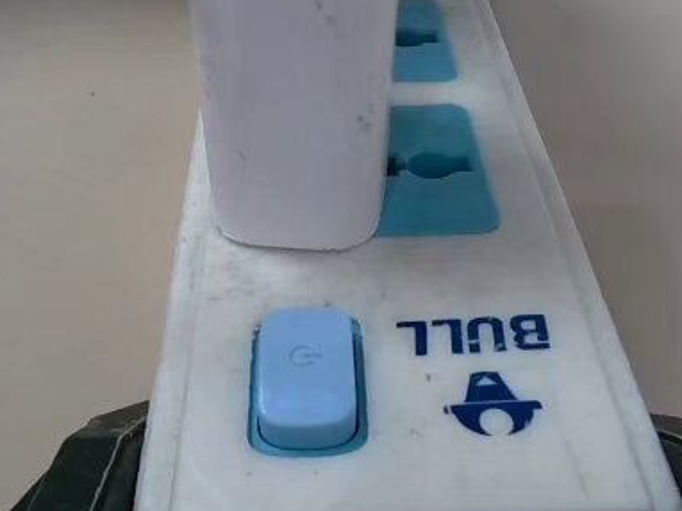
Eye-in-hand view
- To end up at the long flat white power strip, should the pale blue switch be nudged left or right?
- right
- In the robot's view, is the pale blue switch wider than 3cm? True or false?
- false
